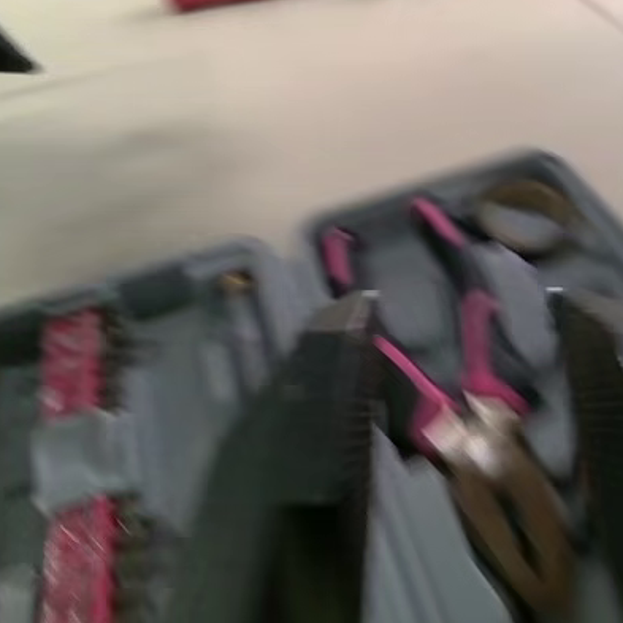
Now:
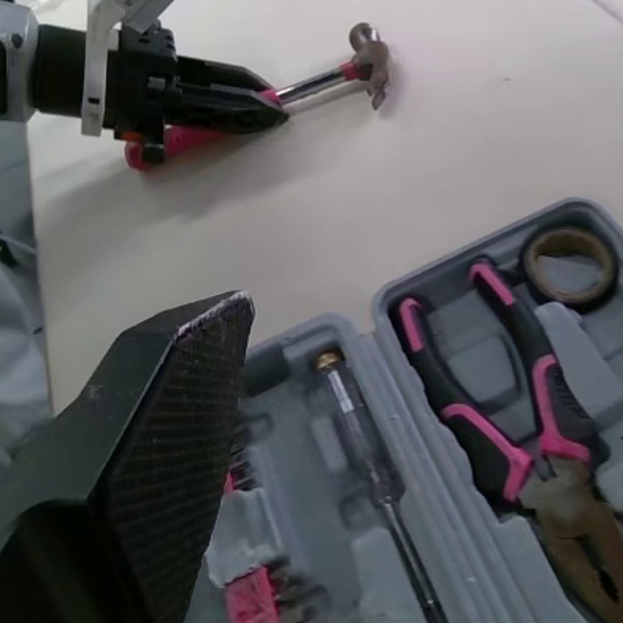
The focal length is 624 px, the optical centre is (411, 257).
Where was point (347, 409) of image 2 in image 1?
[247, 338]
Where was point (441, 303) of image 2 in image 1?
[378, 239]
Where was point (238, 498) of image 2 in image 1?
[96, 421]
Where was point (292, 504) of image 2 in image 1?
[161, 435]
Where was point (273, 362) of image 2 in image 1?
[172, 279]
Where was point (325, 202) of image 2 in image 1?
[271, 142]
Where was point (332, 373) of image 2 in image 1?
[237, 298]
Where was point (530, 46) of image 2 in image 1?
[511, 28]
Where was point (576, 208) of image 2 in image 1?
[541, 162]
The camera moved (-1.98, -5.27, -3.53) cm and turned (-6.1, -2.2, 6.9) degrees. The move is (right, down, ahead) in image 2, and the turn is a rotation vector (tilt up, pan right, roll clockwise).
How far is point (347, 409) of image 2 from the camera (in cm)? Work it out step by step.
In image 1: (247, 338)
Lens distortion: small
Corrected for the turn = (247, 338) rotated by (6.1, 2.2, -6.9) degrees = (280, 288)
Disparity in y = 288 - 409 = -121 px
Pixels from centre = 288 - 257 = 31 px
Depth = (focal length * move down - pixels from centre * move ahead) / disparity = (624 * (-5.27) - 31 * (-3.53)) / (-121) = (-3288.48 - (-109.43)) / (-121) = -3179.05 / (-121) = 26.3 cm
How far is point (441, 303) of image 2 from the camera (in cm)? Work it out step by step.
In image 1: (378, 239)
Lens distortion: small
Corrected for the turn = (378, 239) rotated by (6.1, 2.2, -6.9) degrees = (396, 175)
Disparity in y = 175 - 303 = -128 px
Pixels from centre = 175 - 257 = -82 px
Depth = (focal length * move down - pixels from centre * move ahead) / disparity = (624 * (-5.27) - (-82) * (-3.53)) / (-128) = (-3288.48 - 289.46) / (-128) = -3577.94 / (-128) = 28.0 cm
